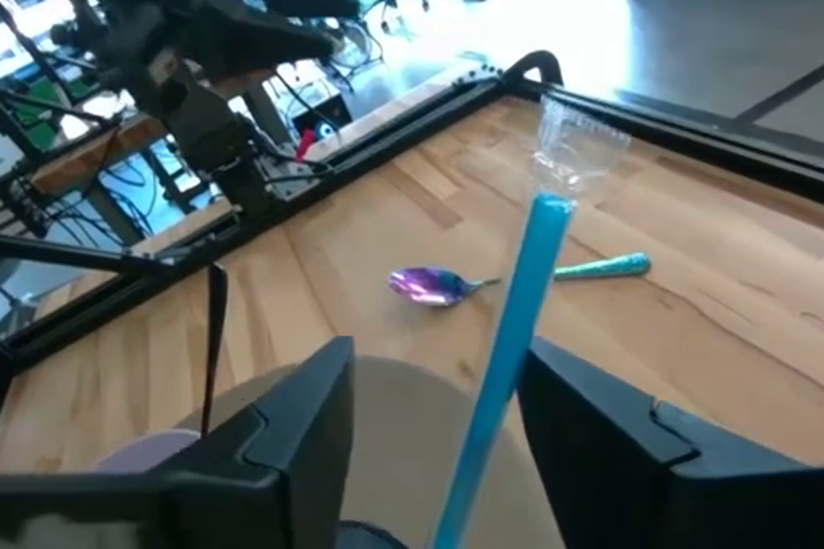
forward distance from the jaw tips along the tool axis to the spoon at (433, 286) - 0.309 m
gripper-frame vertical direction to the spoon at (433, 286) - down
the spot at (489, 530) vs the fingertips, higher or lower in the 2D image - lower
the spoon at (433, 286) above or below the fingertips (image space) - above
